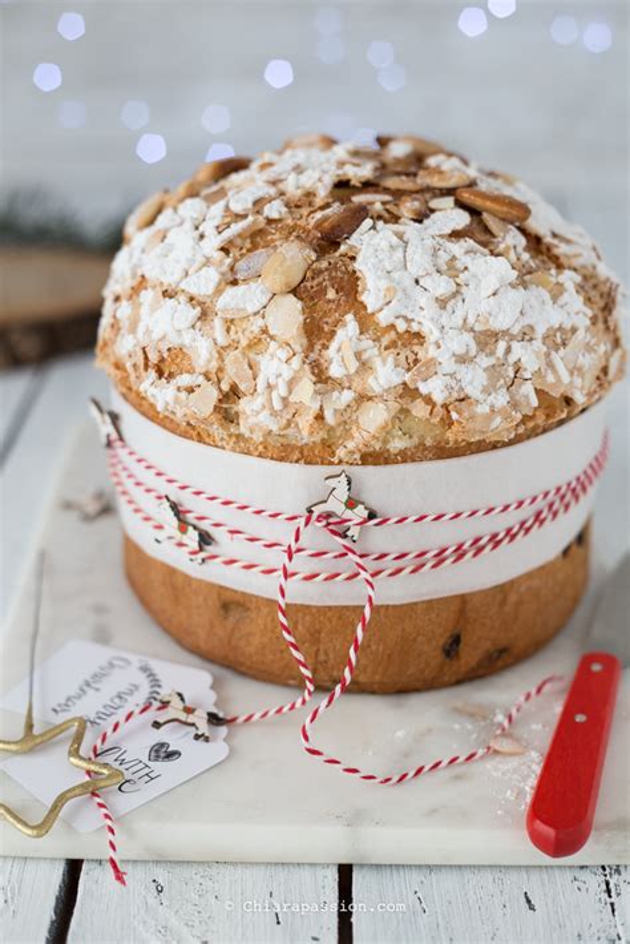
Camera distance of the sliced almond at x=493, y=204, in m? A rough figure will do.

0.69 meters.

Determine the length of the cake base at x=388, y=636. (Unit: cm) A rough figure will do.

15 centimeters.

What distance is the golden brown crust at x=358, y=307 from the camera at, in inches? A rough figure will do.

26 inches.

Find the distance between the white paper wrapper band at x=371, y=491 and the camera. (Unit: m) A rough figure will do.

0.67 meters.

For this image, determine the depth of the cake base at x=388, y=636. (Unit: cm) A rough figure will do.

70 centimeters.

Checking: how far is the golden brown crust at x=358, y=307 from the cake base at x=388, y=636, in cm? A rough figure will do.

12 centimeters.

